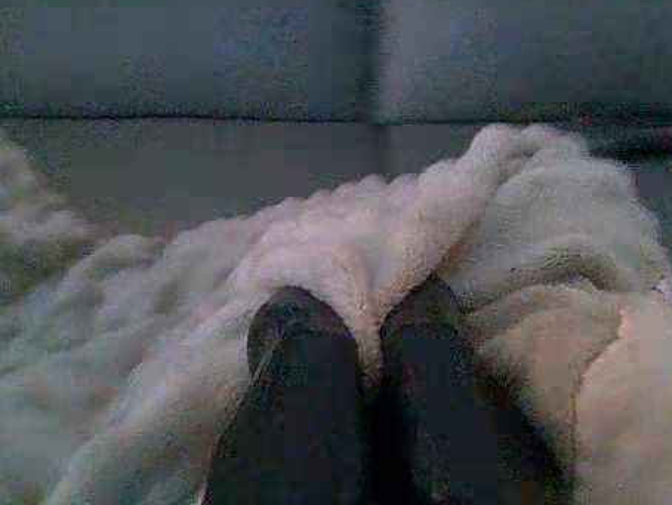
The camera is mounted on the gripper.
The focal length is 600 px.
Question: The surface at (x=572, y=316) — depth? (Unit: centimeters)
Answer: 8.2

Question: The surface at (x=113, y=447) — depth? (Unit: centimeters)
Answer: 9.0

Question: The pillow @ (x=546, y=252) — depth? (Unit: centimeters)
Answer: 10.2

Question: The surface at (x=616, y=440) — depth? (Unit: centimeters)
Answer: 6.3

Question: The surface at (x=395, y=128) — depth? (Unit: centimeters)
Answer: 86.5

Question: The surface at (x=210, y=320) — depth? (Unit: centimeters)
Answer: 11.2

